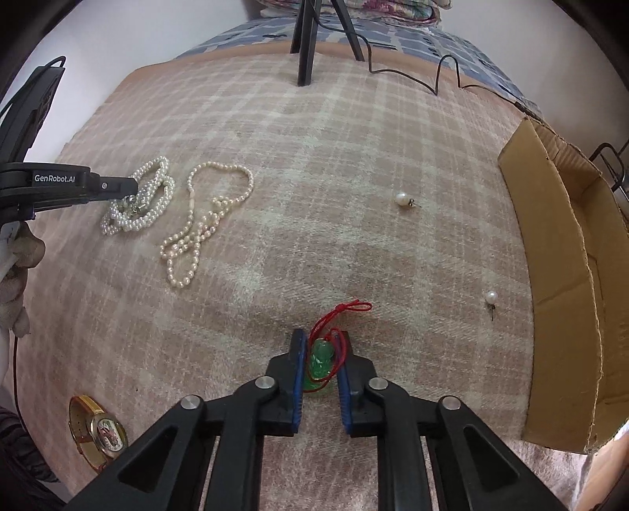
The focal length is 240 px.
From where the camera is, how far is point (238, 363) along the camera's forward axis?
11.7 centimetres

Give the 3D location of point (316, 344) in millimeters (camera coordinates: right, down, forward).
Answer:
(0, 36, 119)

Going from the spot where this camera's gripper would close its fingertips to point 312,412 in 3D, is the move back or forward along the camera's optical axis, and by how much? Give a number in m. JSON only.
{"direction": "back", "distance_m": 0.021}

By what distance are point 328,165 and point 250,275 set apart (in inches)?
3.80

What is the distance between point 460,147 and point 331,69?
0.198 metres

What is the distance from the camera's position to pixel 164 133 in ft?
0.629

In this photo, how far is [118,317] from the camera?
124mm

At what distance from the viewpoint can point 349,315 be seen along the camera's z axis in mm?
126

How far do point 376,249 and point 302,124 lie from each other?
13.3 centimetres

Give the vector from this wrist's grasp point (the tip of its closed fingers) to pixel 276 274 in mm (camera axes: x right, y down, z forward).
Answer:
(-24, -36, 5)

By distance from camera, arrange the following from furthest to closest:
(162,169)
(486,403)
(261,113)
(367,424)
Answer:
(261,113), (162,169), (486,403), (367,424)

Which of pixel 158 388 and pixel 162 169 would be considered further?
pixel 162 169

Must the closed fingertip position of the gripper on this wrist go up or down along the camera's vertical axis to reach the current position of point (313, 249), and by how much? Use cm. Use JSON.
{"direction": "up", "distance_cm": 5.0}

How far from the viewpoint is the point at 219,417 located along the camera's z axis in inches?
2.41

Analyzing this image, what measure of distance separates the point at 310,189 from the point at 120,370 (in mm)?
181

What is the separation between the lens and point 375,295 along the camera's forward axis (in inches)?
5.10

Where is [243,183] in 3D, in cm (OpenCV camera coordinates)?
(-5.2, -6.4, 15.9)

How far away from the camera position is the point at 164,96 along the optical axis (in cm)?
23.2

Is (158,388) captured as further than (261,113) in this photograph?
No

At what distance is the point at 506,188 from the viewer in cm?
16.2

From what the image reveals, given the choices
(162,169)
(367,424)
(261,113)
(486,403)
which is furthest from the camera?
(261,113)

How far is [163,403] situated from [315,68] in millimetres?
387

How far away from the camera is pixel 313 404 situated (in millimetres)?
110

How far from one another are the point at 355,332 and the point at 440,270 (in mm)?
65

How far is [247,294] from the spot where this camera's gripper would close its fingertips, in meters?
0.046

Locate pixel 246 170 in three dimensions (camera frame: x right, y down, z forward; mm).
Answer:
(-51, -76, 161)

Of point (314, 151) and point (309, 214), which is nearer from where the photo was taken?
point (309, 214)
